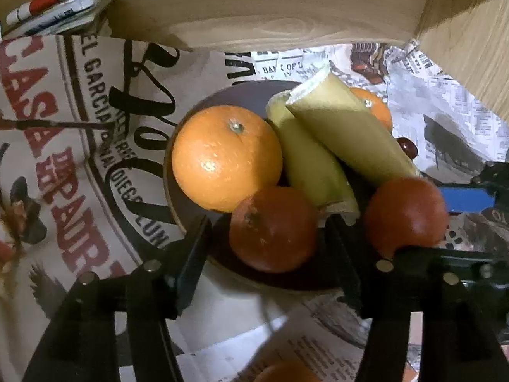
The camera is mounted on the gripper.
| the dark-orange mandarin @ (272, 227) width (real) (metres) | 0.042 |
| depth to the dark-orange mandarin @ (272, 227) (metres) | 0.102 |
